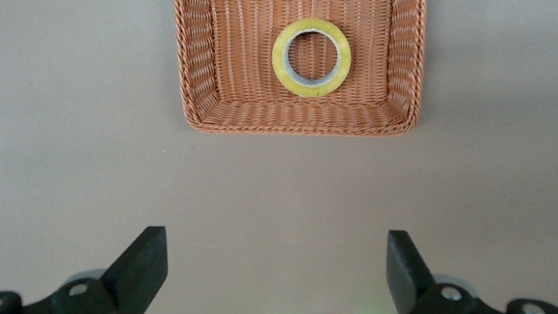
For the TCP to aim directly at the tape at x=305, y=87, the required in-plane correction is 0.016 metres to the right and 0.059 metres up.
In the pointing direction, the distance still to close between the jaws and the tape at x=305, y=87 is 0.391 metres.
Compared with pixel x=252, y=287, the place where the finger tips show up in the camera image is higher.
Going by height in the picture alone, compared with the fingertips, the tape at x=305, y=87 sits higher.
